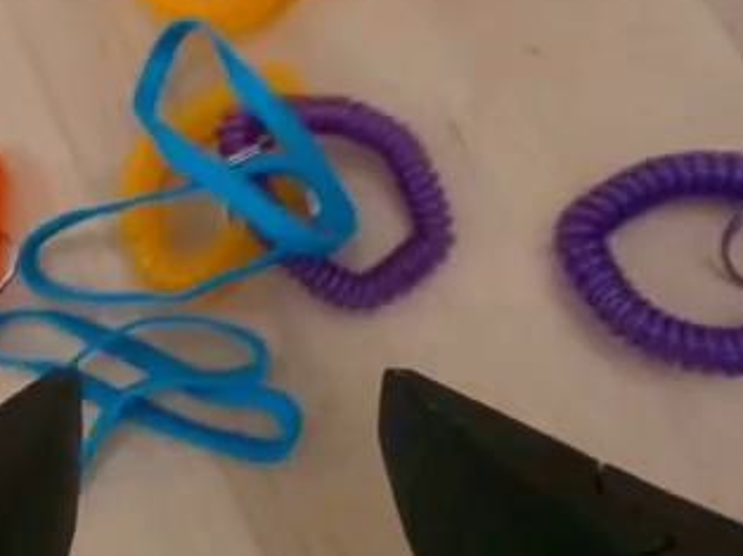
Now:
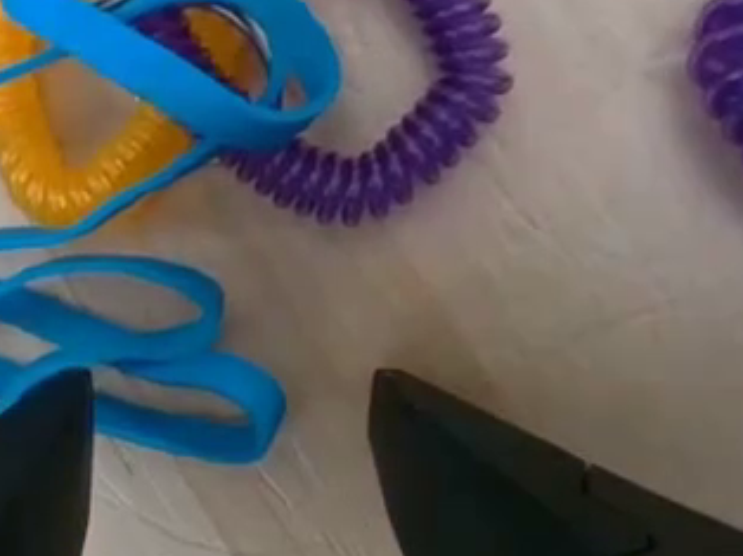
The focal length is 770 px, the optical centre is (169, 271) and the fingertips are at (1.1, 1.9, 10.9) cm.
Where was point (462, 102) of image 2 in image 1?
[427, 248]
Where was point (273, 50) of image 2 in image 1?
[321, 204]
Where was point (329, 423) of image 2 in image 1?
[329, 442]
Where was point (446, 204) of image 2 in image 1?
[410, 309]
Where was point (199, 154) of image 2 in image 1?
[270, 258]
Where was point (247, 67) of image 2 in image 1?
[304, 211]
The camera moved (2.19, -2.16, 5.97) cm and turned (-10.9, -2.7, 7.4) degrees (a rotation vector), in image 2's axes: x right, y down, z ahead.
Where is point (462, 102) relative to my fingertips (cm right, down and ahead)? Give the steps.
Match in image 1: (427, 248)
Lens distortion: small
Corrected for the turn = (427, 248) rotated by (10.9, 2.7, -7.4) degrees = (461, 60)
Shift in y = 60 − 102 = -42 px
Pixels from centre = 60 − 271 = -211 px
Depth = (focal length × move down − pixels from centre × move ahead) / shift = (770 × (-2.16) − (-211) × 5.97) / (-42) = (-1663.2 − (-1259.67)) / (-42) = -403.53 / (-42) = 9.6 cm
Right of the camera = (x − centre x) × depth / focal length = (462 − 169) × 9.6 / 770 = 3.7 cm
Down from the camera = (y − centre y) × depth / focal length = (102 − 271) × 9.6 / 770 = -2.1 cm
From the fingertips = (right, down, depth) − fingertips = (3.7, -2.1, 9.6) − (1.1, 1.9, 10.9) = (2.6, -4.0, -1.3) cm
Between the fingers? no
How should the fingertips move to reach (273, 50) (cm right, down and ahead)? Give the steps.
Match in image 1: (321, 204)
Lens distortion: small
Corrected for the turn = (321, 204) rotated by (10.9, 2.7, -7.4) degrees = (346, 28)
Shift in x = 346 − 273 = 73 px
Pixels from centre = 346 − 169 = 177 px
Depth = (focal length × move right − pixels from centre × move ahead) / shift = (770 × 2.19 − 177 × 5.97) / 73 = (1686.3 − 1056.69) / 73 = 629.61 / 73 = 8.6 cm
Right of the camera = (x − centre x) × depth / focal length = (273 − 169) × 8.6 / 770 = 1.2 cm
Down from the camera = (y − centre y) × depth / focal length = (50 − 271) × 8.6 / 770 = -2.5 cm
From the fingertips = (right, down, depth) − fingertips = (1.2, -2.5, 8.6) − (1.1, 1.9, 10.9) = (0.1, -4.4, -2.3) cm
Between the fingers? no
